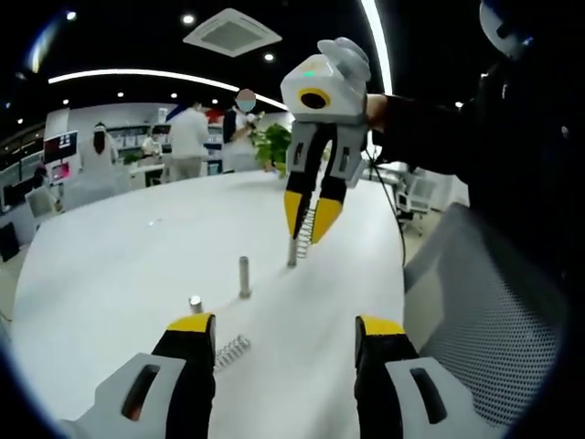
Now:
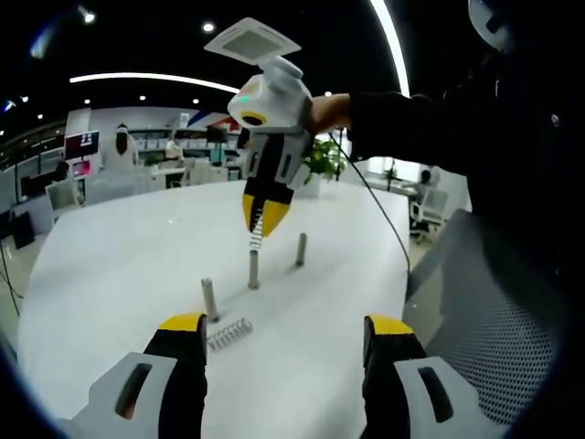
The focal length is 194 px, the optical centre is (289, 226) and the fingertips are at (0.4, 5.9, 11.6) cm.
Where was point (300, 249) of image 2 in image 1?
[292, 247]
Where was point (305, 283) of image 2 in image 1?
[301, 286]
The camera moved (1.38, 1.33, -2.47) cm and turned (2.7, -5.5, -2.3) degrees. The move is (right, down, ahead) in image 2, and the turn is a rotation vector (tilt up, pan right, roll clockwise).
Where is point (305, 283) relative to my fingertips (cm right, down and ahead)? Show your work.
Match in image 1: (301, 286)
Lens distortion: small
Corrected for the turn = (301, 286) rotated by (-2.7, 5.5, 2.3) degrees = (318, 298)
Shift in y = 298 - 283 = 15 px
Pixels from centre = 298 - 226 = 72 px
Depth = (focal length * move down - pixels from centre * move ahead) / shift = (194 * 1.33 - 72 * (-2.47)) / 15 = (258.02 - (-177.84)) / 15 = 435.86 / 15 = 29.1 cm
Right of the camera: about 2.5 cm
Down from the camera: about 8.9 cm
Offset = (right, down, depth) - fingertips = (2.5, 8.9, 29.1) - (0.4, 5.9, 11.6) = (2.1, 3.0, 17.5) cm
Between the fingers? no
